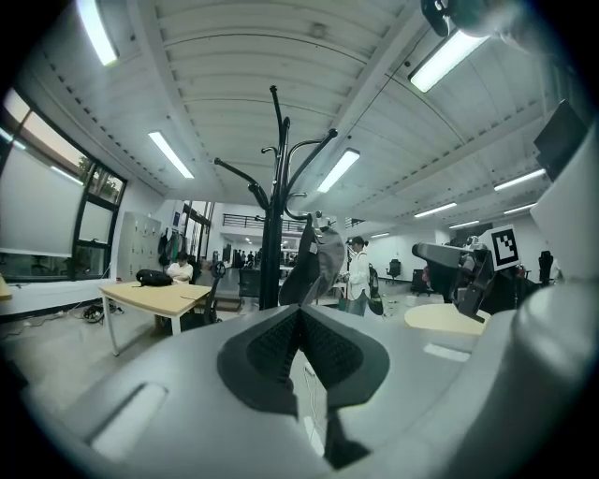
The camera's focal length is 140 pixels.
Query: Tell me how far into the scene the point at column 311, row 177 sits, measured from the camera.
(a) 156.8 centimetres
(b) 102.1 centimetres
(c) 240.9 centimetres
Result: c
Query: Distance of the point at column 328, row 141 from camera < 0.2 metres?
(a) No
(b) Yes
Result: a
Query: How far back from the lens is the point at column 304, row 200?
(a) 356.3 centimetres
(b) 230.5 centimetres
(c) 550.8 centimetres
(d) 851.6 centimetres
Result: a
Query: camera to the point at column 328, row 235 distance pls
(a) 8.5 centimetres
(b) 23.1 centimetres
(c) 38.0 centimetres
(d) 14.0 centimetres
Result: c
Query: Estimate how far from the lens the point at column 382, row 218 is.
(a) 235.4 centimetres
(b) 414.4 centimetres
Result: b
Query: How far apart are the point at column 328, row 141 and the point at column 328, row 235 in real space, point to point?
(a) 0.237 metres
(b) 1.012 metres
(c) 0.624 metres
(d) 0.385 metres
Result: a
